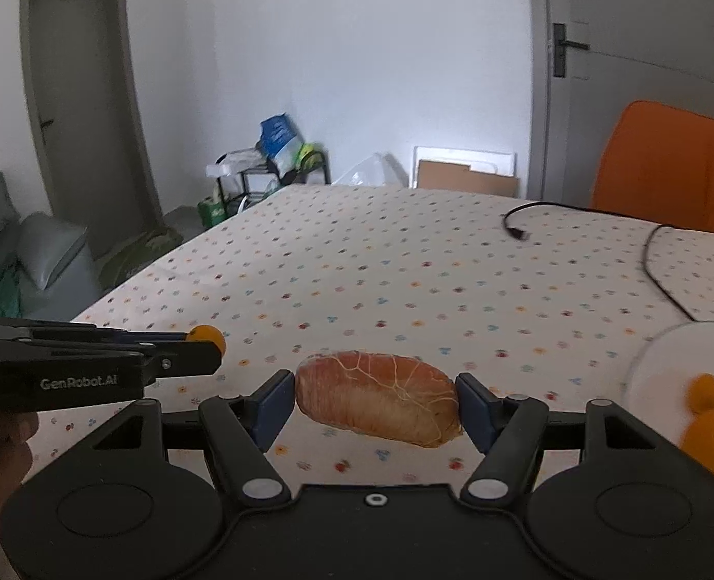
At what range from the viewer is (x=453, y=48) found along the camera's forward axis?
1354 mm

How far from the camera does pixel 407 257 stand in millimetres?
353

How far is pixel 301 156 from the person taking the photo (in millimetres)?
1783

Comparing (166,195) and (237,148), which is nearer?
(237,148)

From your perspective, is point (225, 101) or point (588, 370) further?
point (225, 101)

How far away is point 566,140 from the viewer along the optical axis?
1.319 m

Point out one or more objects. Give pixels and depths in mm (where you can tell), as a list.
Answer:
- small orange [208,336]
- white plate [675,353]: 169 mm
- peeled pink citrus segment [381,405]: 123 mm

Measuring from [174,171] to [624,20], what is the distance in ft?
8.955

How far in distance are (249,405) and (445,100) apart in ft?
5.528

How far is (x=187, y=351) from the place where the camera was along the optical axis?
174 millimetres

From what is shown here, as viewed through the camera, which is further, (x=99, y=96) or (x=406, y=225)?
(x=99, y=96)

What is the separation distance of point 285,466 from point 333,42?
6.134ft

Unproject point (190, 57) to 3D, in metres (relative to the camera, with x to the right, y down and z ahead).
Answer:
(-1.051, -1.428, 1.910)

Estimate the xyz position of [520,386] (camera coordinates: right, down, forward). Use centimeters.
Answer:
(9.6, 5.8, 20.8)

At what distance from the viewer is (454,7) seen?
1.249 metres

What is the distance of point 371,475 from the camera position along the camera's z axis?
0.173 metres

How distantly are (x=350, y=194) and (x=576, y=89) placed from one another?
50.39 inches

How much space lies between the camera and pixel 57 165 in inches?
69.35
